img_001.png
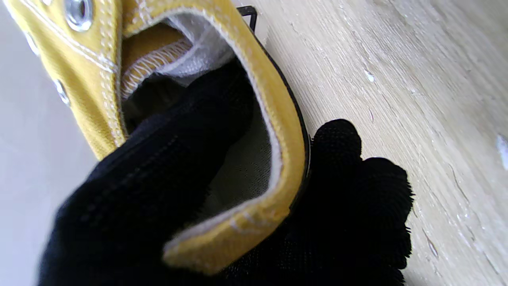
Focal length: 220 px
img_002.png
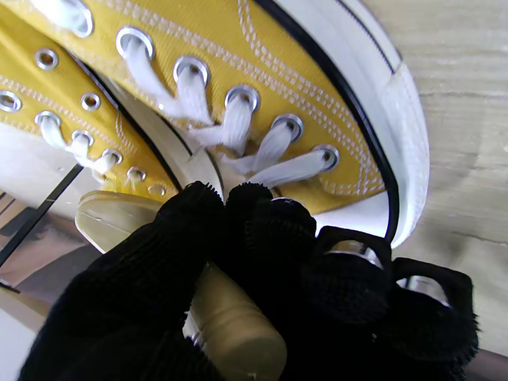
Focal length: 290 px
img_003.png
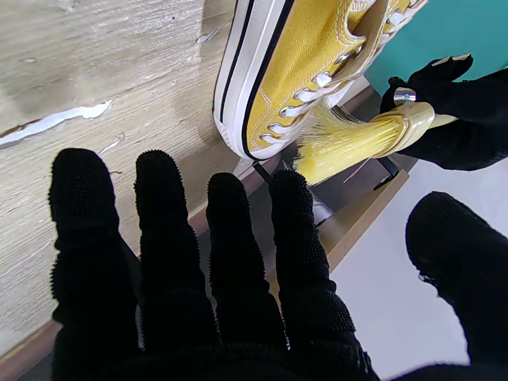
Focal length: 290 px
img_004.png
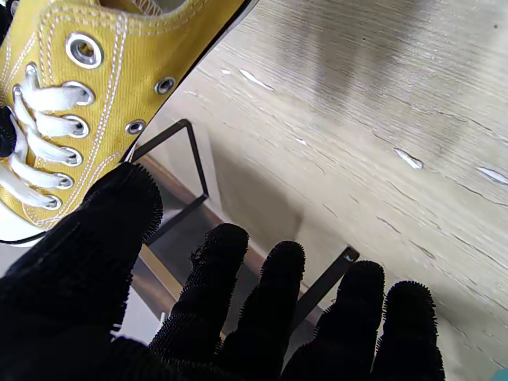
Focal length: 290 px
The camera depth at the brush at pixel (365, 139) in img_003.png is 211 millimetres.
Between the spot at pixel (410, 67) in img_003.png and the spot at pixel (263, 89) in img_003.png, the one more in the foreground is the spot at pixel (263, 89) in img_003.png.
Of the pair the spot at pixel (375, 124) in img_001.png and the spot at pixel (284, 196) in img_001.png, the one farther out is the spot at pixel (375, 124) in img_001.png.
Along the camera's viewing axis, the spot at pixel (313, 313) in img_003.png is 103 millimetres out.
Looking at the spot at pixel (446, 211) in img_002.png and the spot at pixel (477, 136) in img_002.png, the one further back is the spot at pixel (446, 211) in img_002.png.
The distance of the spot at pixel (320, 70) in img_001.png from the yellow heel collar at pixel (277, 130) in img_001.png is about 147 millimetres.
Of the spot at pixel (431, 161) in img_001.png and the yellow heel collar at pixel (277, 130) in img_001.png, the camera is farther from the spot at pixel (431, 161) in img_001.png.
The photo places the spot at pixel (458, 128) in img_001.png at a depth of 111 millimetres.
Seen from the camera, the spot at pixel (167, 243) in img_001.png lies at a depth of 63 millimetres.
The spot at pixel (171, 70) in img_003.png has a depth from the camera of 158 millimetres.
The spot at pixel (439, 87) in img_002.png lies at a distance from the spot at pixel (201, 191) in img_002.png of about 99 millimetres.
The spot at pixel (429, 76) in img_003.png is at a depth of 246 millimetres.
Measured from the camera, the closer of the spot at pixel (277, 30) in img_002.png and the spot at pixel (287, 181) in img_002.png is the spot at pixel (277, 30) in img_002.png.
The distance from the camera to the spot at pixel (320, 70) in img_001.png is 199 millimetres.
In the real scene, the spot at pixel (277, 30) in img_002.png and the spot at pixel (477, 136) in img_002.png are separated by 98 millimetres, point to point.
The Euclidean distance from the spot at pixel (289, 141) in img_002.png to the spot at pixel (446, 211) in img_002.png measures 116 millimetres.
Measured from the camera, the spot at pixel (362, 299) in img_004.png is 114 millimetres away.
